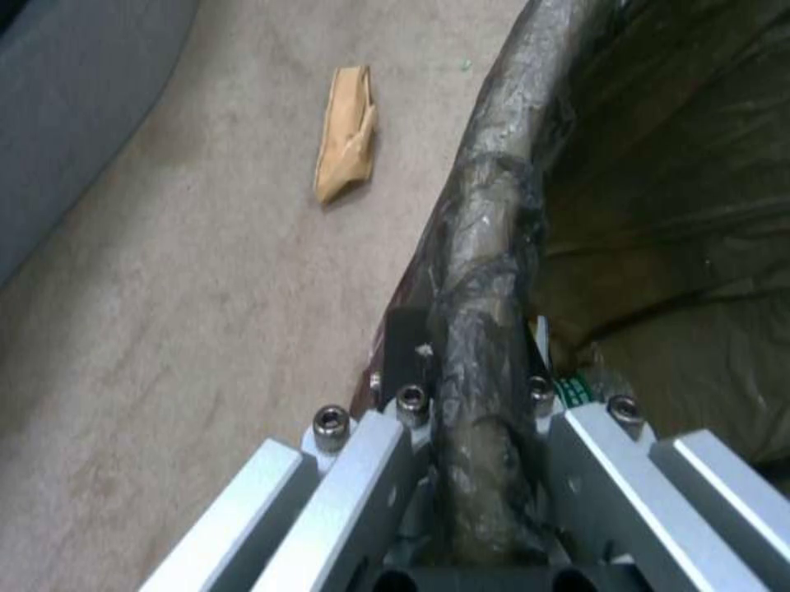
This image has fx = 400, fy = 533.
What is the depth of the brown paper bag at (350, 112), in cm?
55.4
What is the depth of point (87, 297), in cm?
52.5
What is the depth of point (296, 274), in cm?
53.6
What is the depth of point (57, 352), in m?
0.495
